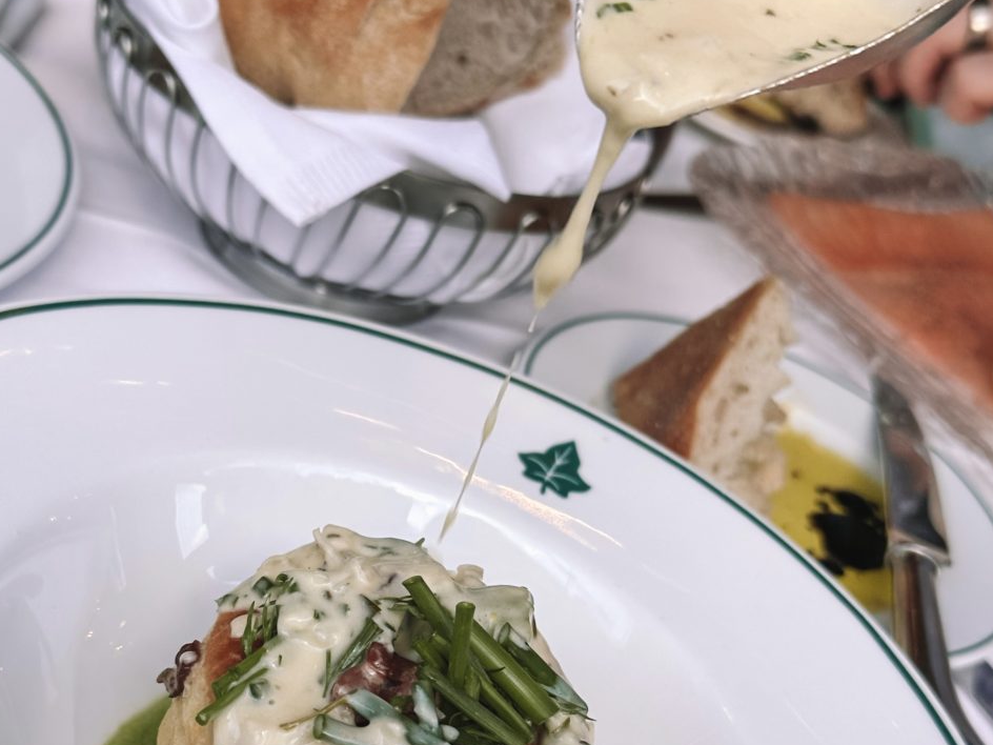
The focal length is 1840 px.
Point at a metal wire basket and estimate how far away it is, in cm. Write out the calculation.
Location: (349, 240)
Opposite edges: (120, 121), (589, 255)
Apparent size = sqrt((589 - 120)^2 + (255 - 121)^2) = 488 px
Physical size ≈ 16.2 cm
Distance = focal length * physical size / apparent size = 1840 * 16.2 / 488 = 61.1 cm
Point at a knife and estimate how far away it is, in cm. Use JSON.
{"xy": [921, 564], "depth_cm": 59.9}
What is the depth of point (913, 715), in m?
0.511
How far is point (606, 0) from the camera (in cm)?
52.0
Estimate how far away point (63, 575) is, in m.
0.510
